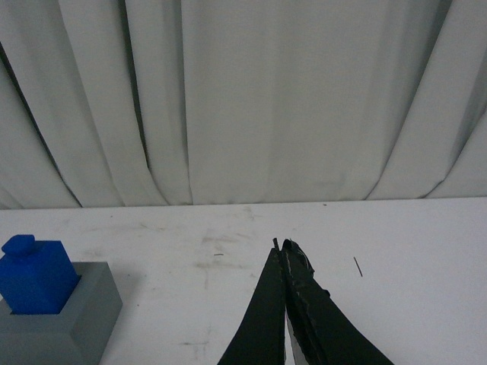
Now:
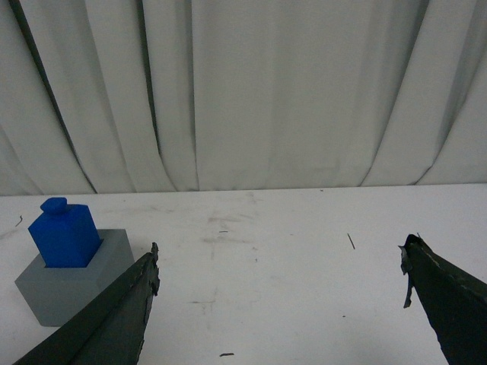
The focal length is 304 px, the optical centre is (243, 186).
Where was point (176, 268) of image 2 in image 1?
[165, 300]
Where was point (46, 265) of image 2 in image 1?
[12, 312]
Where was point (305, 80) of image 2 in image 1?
[309, 90]
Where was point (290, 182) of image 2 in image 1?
[291, 196]
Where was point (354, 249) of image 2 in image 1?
[361, 276]
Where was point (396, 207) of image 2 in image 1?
[406, 225]
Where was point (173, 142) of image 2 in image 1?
[164, 155]
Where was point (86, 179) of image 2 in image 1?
[70, 193]
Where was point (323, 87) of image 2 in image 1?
[328, 96]
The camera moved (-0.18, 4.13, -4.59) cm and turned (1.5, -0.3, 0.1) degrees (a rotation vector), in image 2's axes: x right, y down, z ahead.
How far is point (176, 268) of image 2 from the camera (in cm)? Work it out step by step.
Match in image 1: (165, 300)
Lens distortion: small
Corrected for the turn = (165, 300) rotated by (-1.5, 0.3, -0.1) degrees = (166, 309)
Shift in y = 309 - 268 = 41 px
Pixels from centre = 309 - 186 = 123 px
Depth = (focal length * move down - pixels from centre * move ahead) / shift = (304 * 4.13 - 123 * (-4.59)) / 41 = (1255.52 - (-564.57)) / 41 = 1820.09 / 41 = 44.4 cm
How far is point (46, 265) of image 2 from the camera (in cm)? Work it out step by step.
Match in image 1: (12, 312)
Lens distortion: small
Corrected for the turn = (12, 312) rotated by (-1.5, 0.3, -0.1) degrees = (12, 321)
Shift in y = 321 - 265 = 56 px
Pixels from centre = 321 - 186 = 135 px
Depth = (focal length * move down - pixels from centre * move ahead) / shift = (304 * 4.13 - 135 * (-4.59)) / 56 = (1255.52 - (-619.65)) / 56 = 1875.17 / 56 = 33.5 cm
